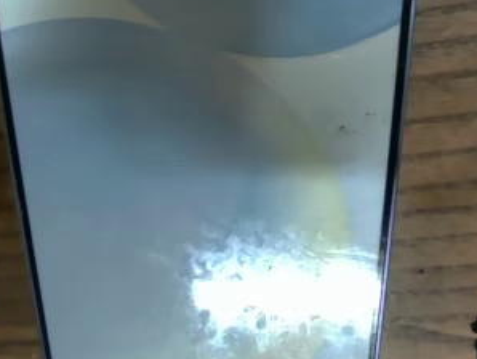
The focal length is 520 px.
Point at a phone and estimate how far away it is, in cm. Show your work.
Pixel: (202, 39)
Edges: (13, 171), (396, 171)
Apparent size = 396 − 13 = 383 px
True size ≈ 7.4 cm
Depth = focal length × true size / apparent size = 520 × 7.4 / 383 = 10.0 cm
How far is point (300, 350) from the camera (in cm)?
11.6
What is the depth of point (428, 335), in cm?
12.4
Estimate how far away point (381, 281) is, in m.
0.109
